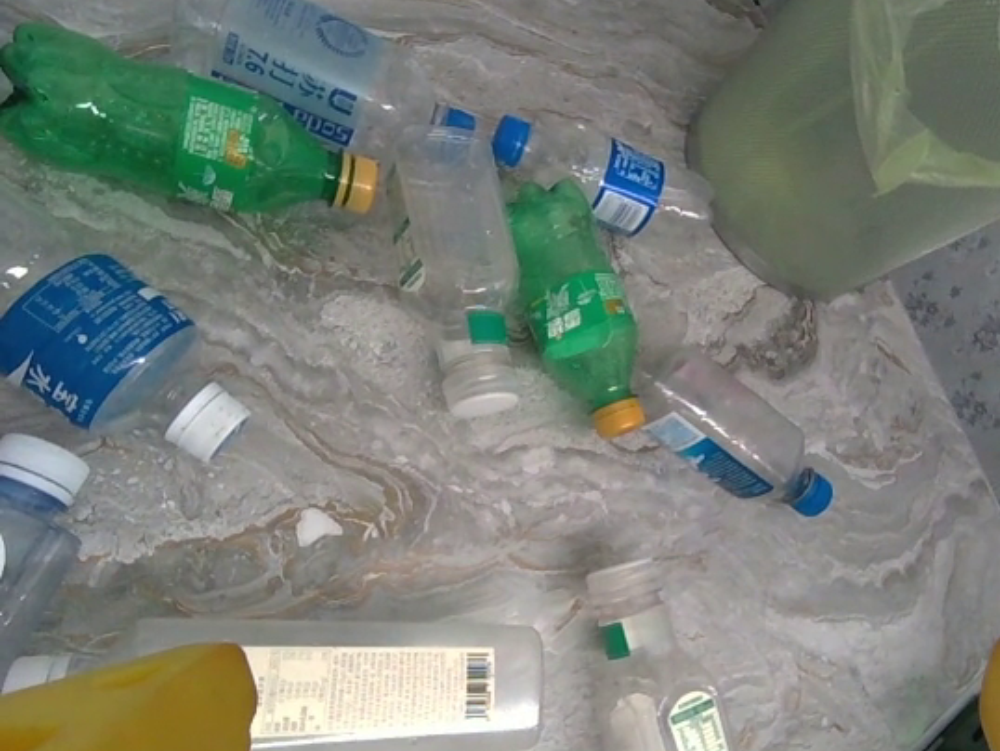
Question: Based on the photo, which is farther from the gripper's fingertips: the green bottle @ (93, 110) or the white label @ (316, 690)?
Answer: The green bottle

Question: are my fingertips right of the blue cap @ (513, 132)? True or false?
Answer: True

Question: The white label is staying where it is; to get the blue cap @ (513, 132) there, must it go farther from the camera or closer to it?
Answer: Closer

